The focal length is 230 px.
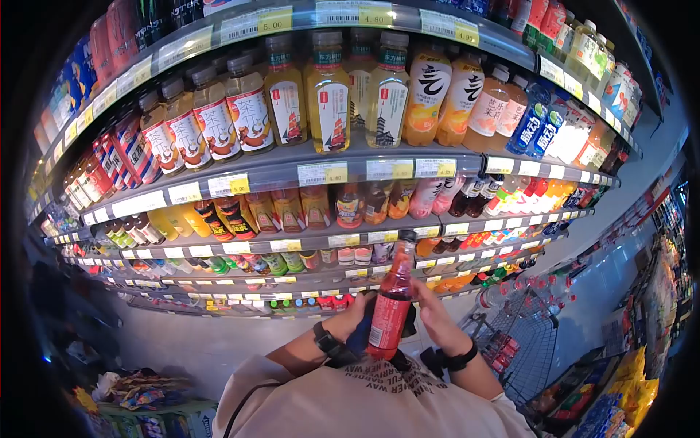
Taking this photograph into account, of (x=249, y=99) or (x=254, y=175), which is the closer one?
(x=249, y=99)

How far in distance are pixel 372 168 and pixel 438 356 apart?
389 millimetres

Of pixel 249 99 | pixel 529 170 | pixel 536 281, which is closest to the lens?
pixel 249 99

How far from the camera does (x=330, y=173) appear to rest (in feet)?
1.219

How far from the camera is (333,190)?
553 mm

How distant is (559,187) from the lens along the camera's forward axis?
0.565 meters

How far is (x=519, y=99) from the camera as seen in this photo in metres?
0.308

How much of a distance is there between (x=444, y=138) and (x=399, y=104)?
0.125 meters

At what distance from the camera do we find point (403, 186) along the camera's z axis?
20.24 inches

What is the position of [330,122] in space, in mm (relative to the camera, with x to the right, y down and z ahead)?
(-46, -153, 313)

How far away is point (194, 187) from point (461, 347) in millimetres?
564

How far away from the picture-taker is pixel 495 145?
408mm

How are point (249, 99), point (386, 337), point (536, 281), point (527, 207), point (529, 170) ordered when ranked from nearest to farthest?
point (249, 99)
point (386, 337)
point (529, 170)
point (527, 207)
point (536, 281)

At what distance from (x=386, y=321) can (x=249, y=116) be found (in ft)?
1.290

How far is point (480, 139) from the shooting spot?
400 millimetres

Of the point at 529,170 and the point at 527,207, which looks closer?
the point at 529,170

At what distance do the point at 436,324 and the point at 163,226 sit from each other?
28.41 inches

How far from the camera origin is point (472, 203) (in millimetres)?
621

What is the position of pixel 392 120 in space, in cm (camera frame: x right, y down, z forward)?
(5.0, -16.7, 33.0)

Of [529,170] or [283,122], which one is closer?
[283,122]

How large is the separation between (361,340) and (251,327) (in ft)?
4.317

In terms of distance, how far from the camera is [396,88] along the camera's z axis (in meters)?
0.283

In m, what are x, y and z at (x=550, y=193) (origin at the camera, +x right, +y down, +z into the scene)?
(0.690, -0.114, 0.593)
